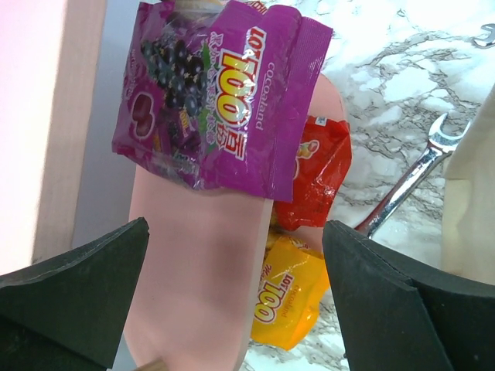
Quick one: in the image, is the yellow packet at (295,284) down or up from the silver wrench at (441,146)?
down
In the wrist camera image, does the yellow packet at (295,284) need to be moved right or left to be at the silver wrench at (441,146)?
right
If the gripper travels 0.1m the way it's pointing, do its fingertips stop short of the point level with the silver wrench at (441,146)? Reply YES or NO.
YES.
